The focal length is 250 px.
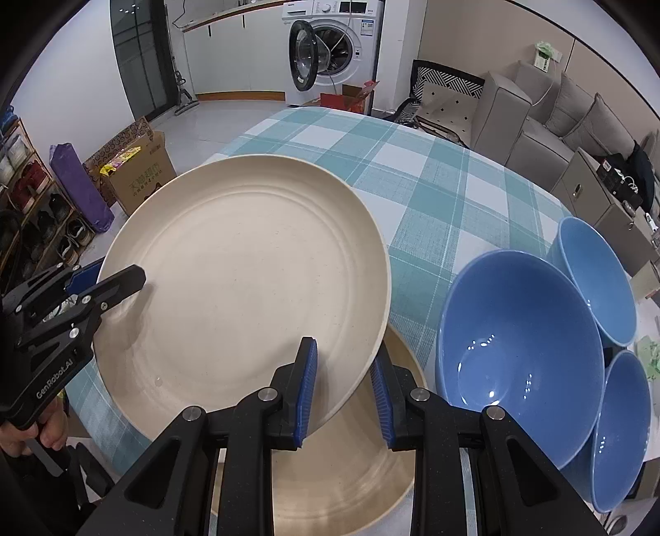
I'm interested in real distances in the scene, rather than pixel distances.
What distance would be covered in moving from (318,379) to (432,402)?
6.7cm

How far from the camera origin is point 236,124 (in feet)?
4.390

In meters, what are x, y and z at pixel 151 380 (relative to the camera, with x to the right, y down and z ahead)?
(-0.124, 0.062, 0.121)

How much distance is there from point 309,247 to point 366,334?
0.068m

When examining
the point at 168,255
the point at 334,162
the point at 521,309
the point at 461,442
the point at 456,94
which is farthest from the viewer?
the point at 456,94

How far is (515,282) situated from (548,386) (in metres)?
0.105

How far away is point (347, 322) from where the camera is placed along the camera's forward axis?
0.439ft

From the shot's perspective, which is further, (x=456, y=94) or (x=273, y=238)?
(x=456, y=94)

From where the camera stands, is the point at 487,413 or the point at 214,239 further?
the point at 214,239

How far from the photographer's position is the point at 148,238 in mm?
152

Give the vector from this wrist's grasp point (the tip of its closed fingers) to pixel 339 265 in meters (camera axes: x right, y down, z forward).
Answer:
(-0.002, -0.048, 0.021)

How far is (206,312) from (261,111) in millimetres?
1868

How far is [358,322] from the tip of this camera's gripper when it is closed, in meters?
0.019

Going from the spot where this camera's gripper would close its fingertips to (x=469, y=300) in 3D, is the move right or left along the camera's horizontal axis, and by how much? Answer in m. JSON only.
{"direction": "right", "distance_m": 0.091}

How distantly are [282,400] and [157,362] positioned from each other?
0.115 meters

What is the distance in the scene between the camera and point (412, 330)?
22.4 cm

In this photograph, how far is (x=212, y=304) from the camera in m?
0.149

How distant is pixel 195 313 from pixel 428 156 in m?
0.415

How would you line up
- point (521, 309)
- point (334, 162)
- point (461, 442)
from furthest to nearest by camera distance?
point (334, 162) > point (521, 309) > point (461, 442)

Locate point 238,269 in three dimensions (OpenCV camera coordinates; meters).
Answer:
(-0.068, -0.011, 0.157)

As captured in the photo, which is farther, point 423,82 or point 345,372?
point 423,82

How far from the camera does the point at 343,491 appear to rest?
0.143 meters

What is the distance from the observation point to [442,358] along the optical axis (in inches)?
5.00

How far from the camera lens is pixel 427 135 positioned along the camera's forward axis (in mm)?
419

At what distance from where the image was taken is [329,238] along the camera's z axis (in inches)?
6.19

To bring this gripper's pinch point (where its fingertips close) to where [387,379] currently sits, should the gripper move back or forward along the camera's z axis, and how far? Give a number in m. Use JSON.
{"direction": "back", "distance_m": 0.041}

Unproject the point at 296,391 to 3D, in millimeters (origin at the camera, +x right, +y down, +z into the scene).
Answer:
(-15, 36, 80)
